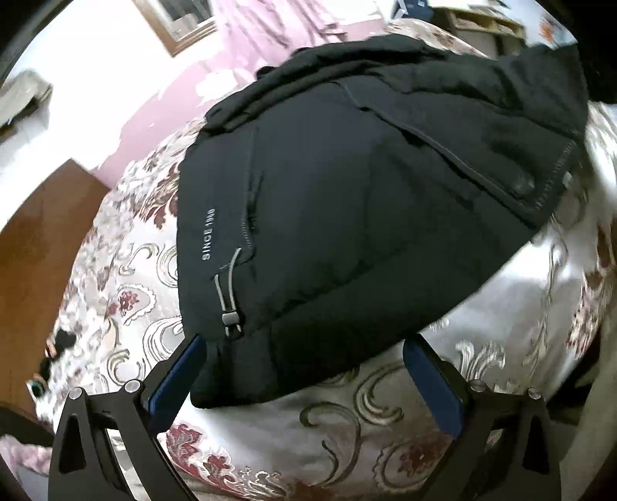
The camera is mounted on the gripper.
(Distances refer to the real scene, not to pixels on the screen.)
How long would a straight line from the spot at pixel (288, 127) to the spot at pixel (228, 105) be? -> roughly 170 mm
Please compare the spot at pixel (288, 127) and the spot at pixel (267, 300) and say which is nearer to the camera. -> the spot at pixel (267, 300)
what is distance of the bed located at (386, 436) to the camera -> roughly 127 mm
